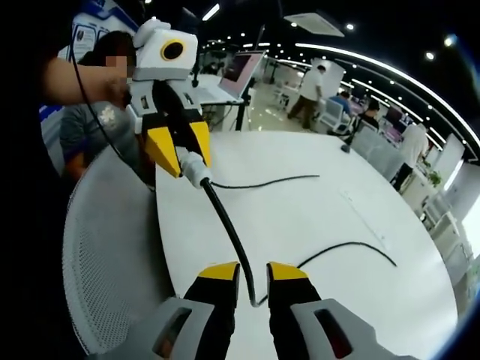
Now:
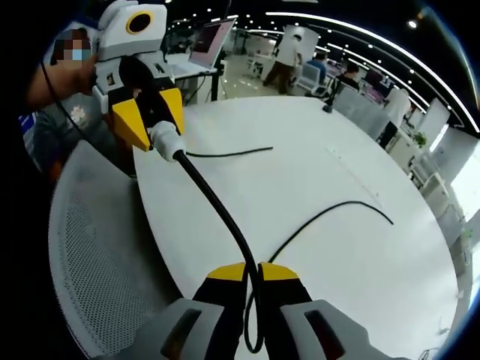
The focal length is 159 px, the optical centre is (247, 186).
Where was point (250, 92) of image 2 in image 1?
[275, 123]
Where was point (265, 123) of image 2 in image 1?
[284, 159]
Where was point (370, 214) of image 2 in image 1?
[374, 255]
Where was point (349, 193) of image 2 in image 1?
[355, 234]
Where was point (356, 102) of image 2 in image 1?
[375, 141]
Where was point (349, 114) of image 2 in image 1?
[368, 153]
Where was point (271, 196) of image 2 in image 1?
[280, 232]
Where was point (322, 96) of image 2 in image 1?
[343, 134]
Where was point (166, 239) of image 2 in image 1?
[175, 254]
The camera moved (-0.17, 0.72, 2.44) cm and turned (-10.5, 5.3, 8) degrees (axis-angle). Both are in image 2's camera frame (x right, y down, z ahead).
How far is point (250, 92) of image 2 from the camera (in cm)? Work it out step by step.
Match in image 1: (275, 123)
Lens distortion: too large to triangulate
Depth ≈ 284.5 cm
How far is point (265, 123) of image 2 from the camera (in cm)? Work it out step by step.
Match in image 1: (284, 159)
Lens distortion: small
Without the rotation = (284, 159) rotated by (10.5, -5.3, -8) degrees = (264, 124)
Parallax in x = 264 - 265 = -1 px, too small to triangulate
Depth ≈ 54.9 cm
